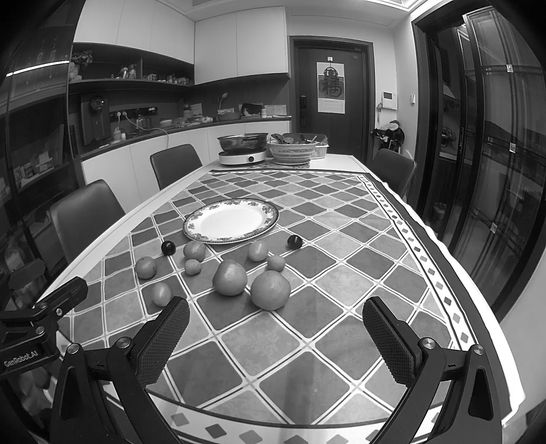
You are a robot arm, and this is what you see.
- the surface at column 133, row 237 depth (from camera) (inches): 17
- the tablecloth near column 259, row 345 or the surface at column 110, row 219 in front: tablecloth near column 259, row 345
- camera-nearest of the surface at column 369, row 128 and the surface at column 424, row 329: surface at column 424, row 329
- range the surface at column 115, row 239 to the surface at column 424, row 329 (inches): 26
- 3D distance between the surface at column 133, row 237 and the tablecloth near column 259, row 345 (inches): 16
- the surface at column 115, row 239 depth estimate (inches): 17
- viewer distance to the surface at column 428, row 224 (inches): 69
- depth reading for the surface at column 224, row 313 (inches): 10
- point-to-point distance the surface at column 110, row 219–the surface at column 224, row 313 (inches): 35
